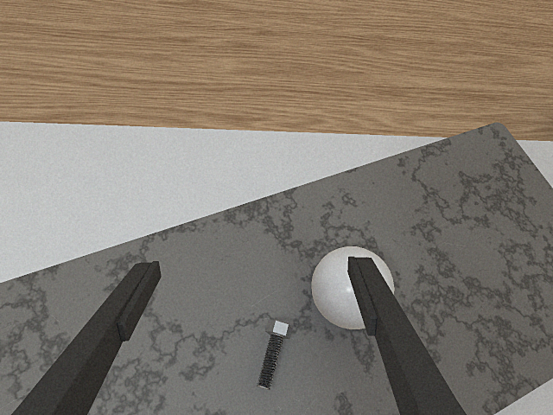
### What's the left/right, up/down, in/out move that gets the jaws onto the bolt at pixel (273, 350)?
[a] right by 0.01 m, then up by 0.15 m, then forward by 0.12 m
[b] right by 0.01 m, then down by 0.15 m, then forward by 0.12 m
[b]

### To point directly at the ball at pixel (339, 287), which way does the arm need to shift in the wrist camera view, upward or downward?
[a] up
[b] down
[b]

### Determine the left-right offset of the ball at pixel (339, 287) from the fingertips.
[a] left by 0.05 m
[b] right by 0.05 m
[b]

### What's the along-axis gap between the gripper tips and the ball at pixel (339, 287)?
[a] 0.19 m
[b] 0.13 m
[b]

